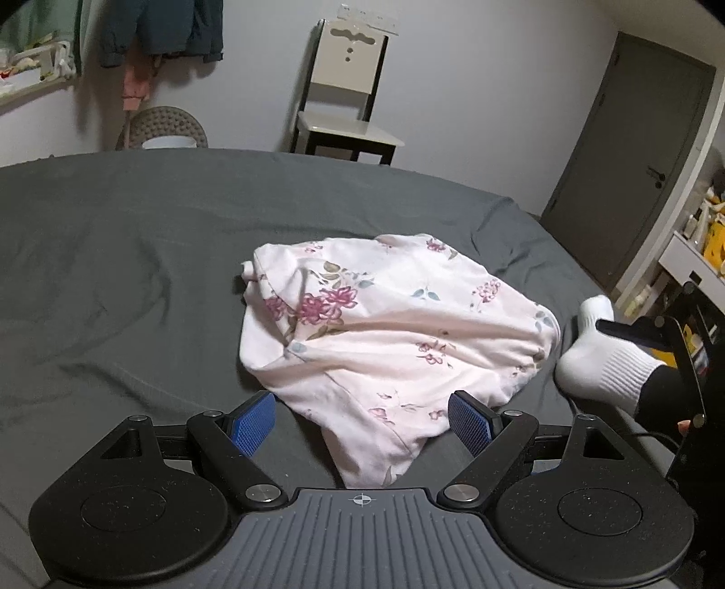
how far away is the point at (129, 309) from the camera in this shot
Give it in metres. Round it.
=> Approximately 0.27 metres.
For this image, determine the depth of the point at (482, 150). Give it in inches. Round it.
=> Close to 77 inches.
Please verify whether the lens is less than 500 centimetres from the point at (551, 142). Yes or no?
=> yes
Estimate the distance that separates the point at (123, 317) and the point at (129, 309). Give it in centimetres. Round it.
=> Roughly 1 centimetre.
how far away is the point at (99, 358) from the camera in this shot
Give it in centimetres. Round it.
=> It's 23 centimetres away.
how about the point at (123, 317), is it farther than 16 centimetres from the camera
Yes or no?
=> yes
